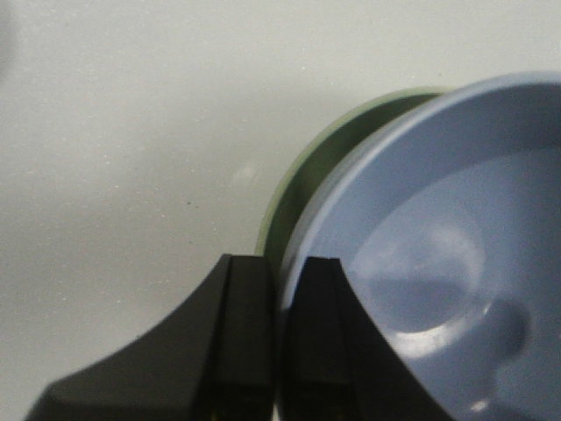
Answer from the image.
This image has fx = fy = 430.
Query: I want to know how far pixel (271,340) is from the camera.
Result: 8.2 cm
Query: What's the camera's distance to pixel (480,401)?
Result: 15.9 cm
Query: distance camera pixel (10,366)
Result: 18.0 cm
